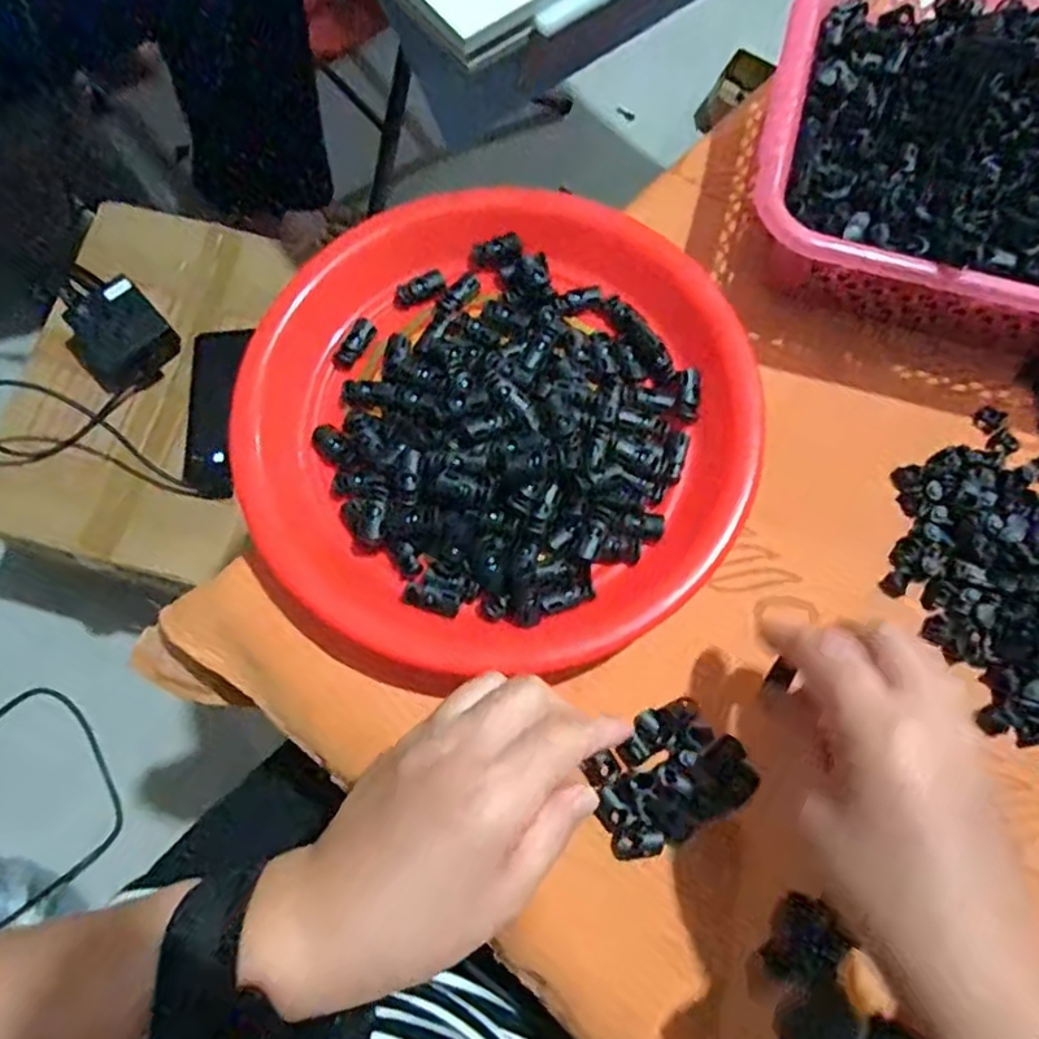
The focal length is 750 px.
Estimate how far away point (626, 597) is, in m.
0.366
